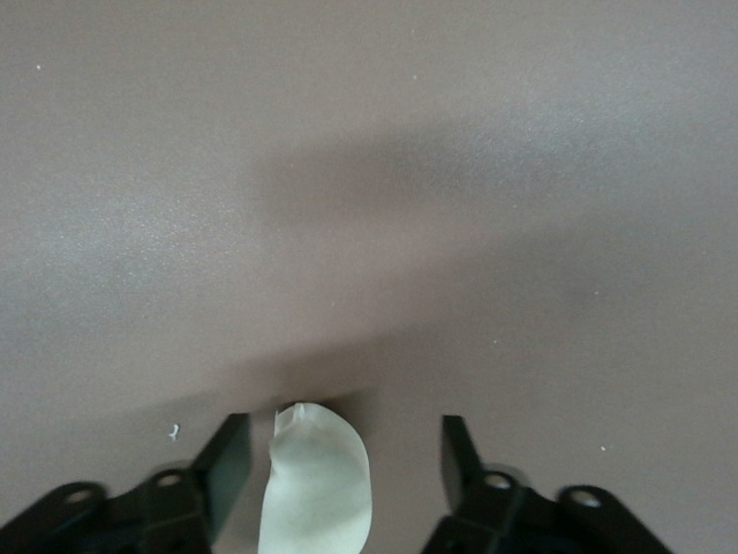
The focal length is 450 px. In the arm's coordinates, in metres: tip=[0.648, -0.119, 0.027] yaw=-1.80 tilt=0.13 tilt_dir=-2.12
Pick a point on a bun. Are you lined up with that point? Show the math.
Bun: at (314, 486)
Spot straight below the gripper: (344, 451)
Error right in the image ≈ -0.011 m
Error up in the image ≈ -0.008 m
Image right, in the arm's axes = (cos(yaw), sin(yaw)) = (cos(-1.80), sin(-1.80)) = (-0.227, -0.974)
Image up, in the arm's axes = (-sin(yaw), cos(yaw)) = (0.974, -0.227)
Move = error right × image right + error up × image up = -0.011 × (-0.227, -0.974) + (-0.008) × (0.974, -0.227) = (-0.005, 0.013) m
Target = tip + move = (0.648, -0.119) + (-0.005, 0.013) = (0.643, -0.106) m
Length of the move = √((-0.005)² + 0.013²) = 0.014 m
Lined up (within 0.02 m)? 0.014 < 0.02, so yes
